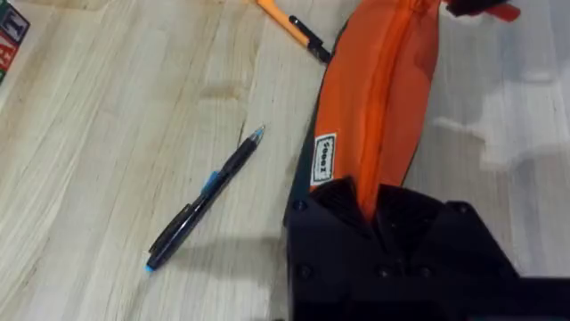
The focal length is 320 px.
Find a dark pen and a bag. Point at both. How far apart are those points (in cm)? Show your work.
Dark pen: at (203, 198), depth ≈ 26.0 cm
Bag: at (378, 98), depth ≈ 18.7 cm
Offset in the image plane ≈ 13.6 cm
Depth offset = 26.0 − 18.7 = 7.3 cm
Straight-line distance = √(offset in the image plane² + depth offset²) = √(13.6² + 7.3²) = 15.4 cm
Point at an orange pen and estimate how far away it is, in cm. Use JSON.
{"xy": [290, 21], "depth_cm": 32.0}
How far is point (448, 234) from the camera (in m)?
0.122
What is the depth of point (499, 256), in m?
0.112
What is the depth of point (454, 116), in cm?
28.9
